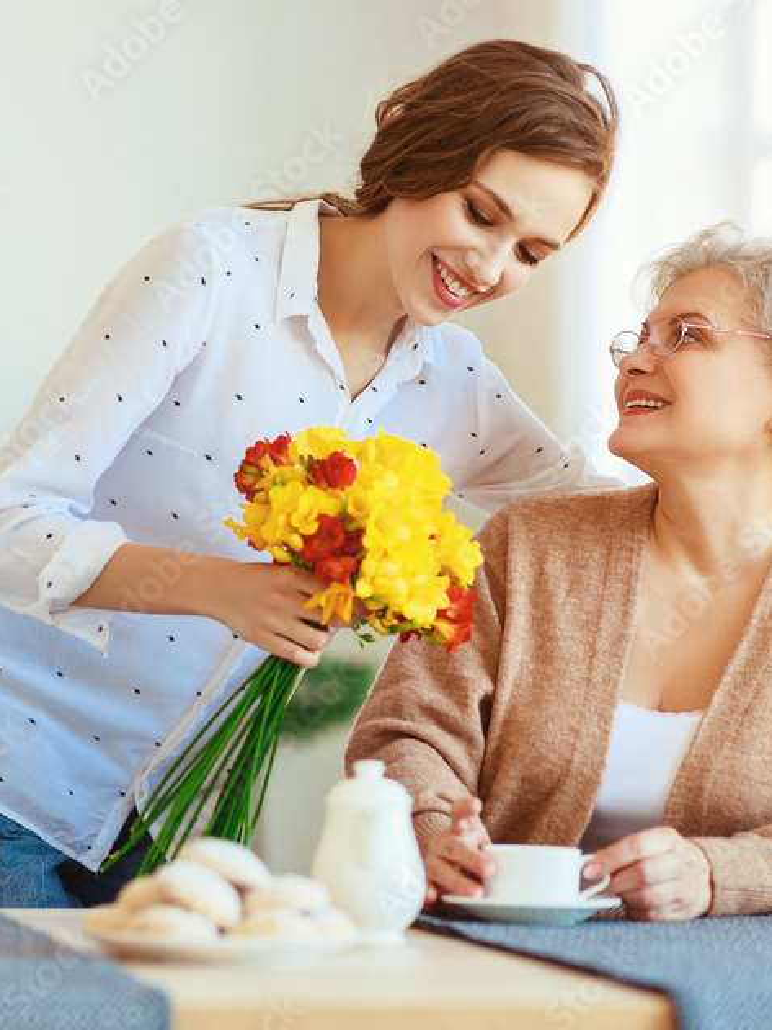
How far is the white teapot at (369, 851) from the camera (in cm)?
221.8
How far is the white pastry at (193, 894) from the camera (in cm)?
208.3
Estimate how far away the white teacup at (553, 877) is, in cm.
231.8
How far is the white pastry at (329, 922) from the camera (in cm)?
210.2
